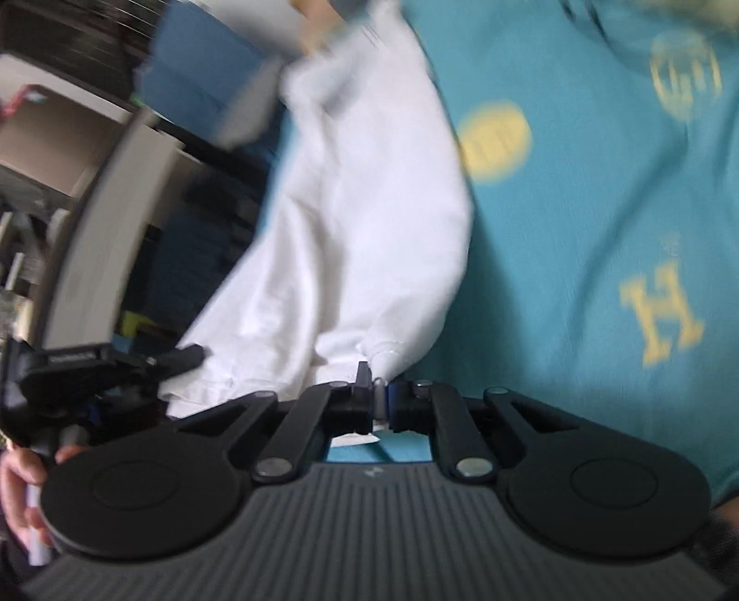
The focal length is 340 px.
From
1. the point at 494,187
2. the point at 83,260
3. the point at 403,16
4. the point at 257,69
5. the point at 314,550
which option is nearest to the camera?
the point at 314,550

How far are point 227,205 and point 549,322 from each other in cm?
165.5

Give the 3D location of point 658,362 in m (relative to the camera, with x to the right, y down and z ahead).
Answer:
(0.147, 0.038, 0.130)

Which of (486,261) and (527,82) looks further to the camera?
(527,82)

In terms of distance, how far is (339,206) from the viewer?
1.111 ft

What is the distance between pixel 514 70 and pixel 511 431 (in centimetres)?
33.9

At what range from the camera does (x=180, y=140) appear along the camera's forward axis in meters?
0.816

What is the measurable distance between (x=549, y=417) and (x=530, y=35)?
1.288ft

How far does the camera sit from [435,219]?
0.254 metres

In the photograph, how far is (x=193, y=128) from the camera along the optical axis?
144.4 cm

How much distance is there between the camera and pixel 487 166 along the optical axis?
0.833 feet

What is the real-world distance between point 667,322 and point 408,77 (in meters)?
0.377

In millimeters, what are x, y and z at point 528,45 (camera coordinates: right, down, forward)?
(164, -259, 271)

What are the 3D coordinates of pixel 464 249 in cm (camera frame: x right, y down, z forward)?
(6.0, -2.6, 22.6)

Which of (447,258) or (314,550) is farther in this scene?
(447,258)

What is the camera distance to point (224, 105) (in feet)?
4.033

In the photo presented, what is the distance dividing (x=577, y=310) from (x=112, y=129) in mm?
2314

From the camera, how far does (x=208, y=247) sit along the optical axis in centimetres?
123.1

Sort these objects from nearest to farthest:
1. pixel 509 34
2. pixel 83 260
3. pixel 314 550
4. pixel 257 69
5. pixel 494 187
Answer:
1. pixel 314 550
2. pixel 494 187
3. pixel 509 34
4. pixel 83 260
5. pixel 257 69

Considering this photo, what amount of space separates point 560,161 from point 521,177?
34 mm

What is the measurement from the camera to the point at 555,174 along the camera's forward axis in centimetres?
21.2

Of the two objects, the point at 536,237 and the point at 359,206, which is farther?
the point at 359,206

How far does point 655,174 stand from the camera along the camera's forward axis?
160mm
